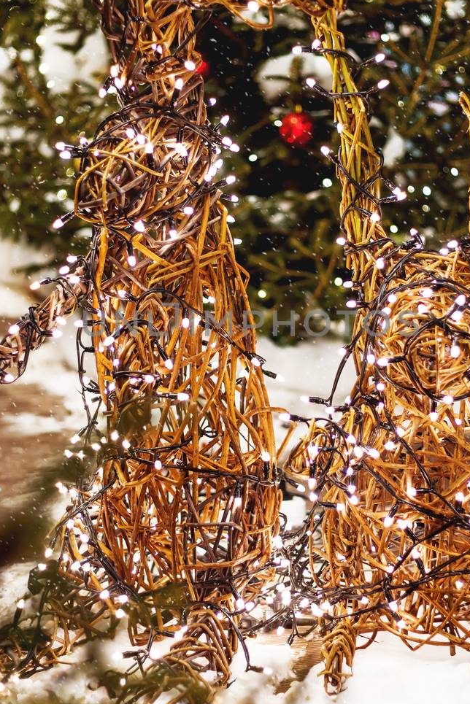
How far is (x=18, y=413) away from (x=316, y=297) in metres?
1.25

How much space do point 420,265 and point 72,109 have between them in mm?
2452

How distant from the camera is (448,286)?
191 cm

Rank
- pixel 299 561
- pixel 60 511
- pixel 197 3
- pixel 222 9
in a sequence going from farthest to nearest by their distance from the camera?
pixel 222 9 → pixel 60 511 → pixel 299 561 → pixel 197 3

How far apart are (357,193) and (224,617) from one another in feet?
2.93

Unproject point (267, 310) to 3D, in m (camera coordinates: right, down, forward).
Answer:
(0.13, -0.17, 4.05)

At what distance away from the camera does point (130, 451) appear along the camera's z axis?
5.97 feet

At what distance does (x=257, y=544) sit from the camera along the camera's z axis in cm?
204

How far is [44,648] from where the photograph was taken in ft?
6.76

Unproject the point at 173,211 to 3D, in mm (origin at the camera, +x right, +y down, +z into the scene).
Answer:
(-114, -260, 1842)

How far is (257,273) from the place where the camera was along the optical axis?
13.5 feet

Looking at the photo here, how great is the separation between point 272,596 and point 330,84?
2335 mm

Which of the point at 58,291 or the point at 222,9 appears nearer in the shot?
the point at 58,291

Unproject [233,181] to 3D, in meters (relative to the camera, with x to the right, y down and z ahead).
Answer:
(0.00, -0.31, 1.82)

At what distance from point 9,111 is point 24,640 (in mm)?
2946

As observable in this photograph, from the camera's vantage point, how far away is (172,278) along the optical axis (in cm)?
187

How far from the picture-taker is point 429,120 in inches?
156

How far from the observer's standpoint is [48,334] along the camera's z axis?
1964 millimetres

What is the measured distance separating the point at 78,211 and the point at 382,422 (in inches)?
27.5

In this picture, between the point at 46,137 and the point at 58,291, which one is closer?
the point at 58,291

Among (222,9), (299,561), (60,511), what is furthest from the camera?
(222,9)

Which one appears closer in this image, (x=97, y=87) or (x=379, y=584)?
(x=379, y=584)

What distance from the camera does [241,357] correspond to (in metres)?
1.95
